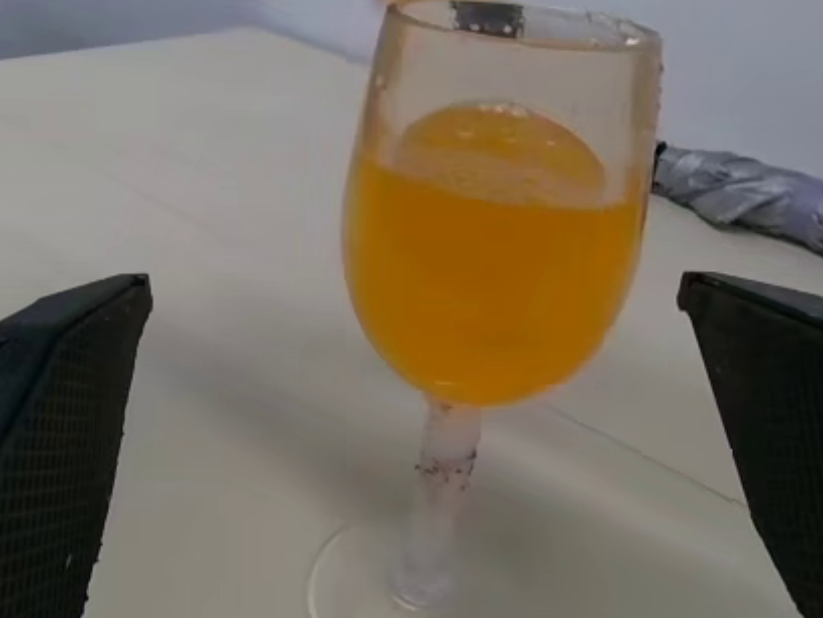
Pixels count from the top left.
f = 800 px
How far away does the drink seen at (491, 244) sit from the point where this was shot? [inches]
Looks like 6.7 in.
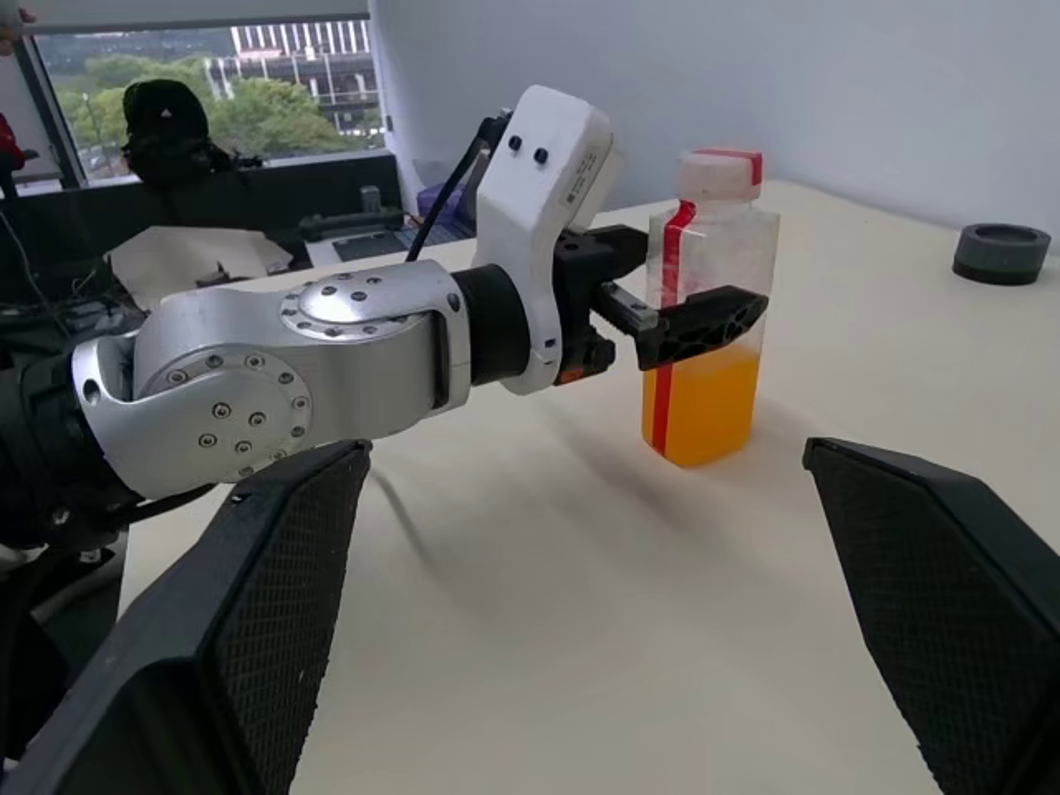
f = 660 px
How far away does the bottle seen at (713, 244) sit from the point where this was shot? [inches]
Looks like 11.6 in.
